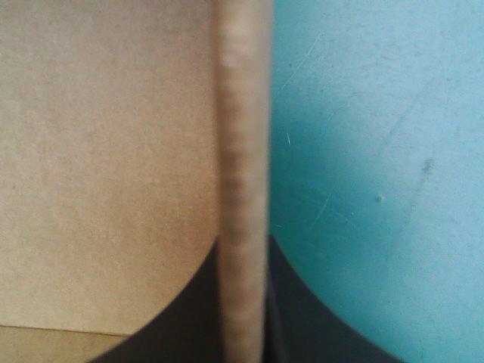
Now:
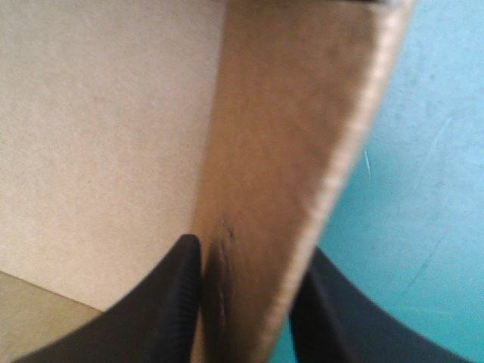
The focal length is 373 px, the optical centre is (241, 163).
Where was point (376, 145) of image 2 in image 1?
[295, 130]
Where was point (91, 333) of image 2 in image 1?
on the gripper
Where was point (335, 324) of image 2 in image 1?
on the gripper
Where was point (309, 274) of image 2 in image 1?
on the gripper
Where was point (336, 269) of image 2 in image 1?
on the gripper
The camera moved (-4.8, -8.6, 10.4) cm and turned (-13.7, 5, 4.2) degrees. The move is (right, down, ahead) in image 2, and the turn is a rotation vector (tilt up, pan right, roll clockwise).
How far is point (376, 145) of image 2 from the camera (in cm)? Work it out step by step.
Same point in image 1: (295, 130)
Lens distortion: small
Without the rotation = (295, 130) rotated by (13.7, -5, -4.2) degrees = (258, 34)
Parallax in x = 258 - 376 = -118 px
Pixels from centre = 258 - 241 = 17 px
Depth = (focal length * move right - pixels from centre * move ahead) / parallax = (373 * (-4.8) - 17 * 10.4) / (-118) = (-1790.4 - 176.8) / (-118) = -1967.2 / (-118) = 16.7 cm
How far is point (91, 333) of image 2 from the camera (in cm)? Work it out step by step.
Same point in image 1: it moves with the camera, so can't triangulate
Estimated depth ≈ 6.7 cm
